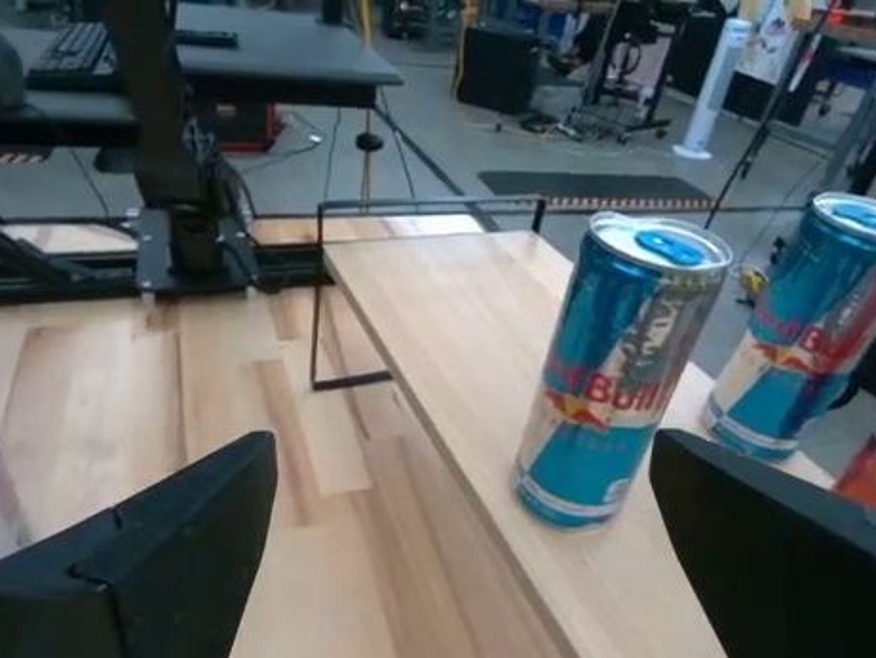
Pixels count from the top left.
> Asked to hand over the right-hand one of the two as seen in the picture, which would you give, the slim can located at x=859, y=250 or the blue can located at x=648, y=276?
The slim can.
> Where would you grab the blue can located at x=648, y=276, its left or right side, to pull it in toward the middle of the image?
Left.
